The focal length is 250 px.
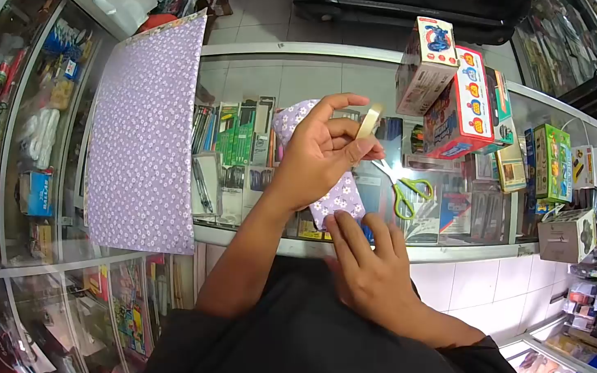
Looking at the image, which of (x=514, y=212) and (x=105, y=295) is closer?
(x=514, y=212)

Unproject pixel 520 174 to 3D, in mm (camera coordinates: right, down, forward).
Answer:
(423, -15, 340)

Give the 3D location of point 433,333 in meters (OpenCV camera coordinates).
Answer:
(0.173, 0.199, 0.257)

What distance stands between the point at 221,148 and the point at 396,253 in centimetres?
50.3

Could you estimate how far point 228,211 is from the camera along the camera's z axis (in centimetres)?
58.8

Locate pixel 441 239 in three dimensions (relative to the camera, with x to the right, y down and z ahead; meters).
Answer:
(0.347, 0.136, 0.537)

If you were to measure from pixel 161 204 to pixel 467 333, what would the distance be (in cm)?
56.1

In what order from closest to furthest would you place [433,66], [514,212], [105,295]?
[433,66] < [514,212] < [105,295]

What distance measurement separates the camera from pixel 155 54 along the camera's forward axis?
447mm

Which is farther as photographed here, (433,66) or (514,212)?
(514,212)

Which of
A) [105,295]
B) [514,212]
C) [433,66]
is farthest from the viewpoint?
[105,295]

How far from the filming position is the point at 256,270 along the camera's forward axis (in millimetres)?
320

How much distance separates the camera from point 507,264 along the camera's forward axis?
122.7 centimetres

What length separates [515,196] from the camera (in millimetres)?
350

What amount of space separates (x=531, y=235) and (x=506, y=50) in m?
1.867

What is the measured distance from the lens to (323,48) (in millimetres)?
410

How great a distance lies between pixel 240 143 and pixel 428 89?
0.464 metres

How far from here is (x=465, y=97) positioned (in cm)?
25.1

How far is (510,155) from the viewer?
346mm

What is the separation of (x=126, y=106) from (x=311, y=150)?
46.0 centimetres

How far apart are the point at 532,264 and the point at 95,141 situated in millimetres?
2449

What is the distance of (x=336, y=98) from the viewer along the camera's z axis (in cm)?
25.9
